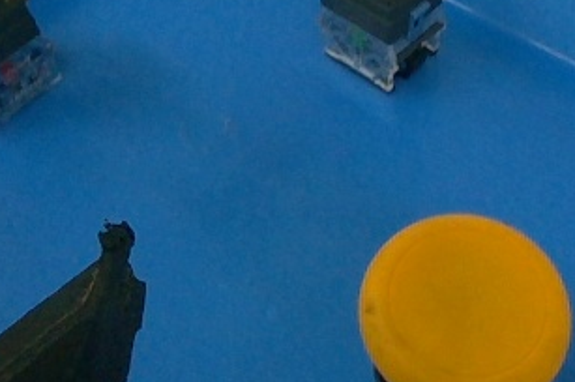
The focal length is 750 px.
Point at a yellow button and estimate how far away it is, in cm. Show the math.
Position in the image: (463, 308)
Endpoints: (360, 317), (570, 317)
Apparent span = 570 - 360 = 210 px
Physical span ≈ 3.8 cm
Distance = focal length * physical span / apparent span = 750 * 3.8 / 210 = 13.6 cm
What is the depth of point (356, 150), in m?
0.251
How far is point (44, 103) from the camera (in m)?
0.266
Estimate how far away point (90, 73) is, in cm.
27.6
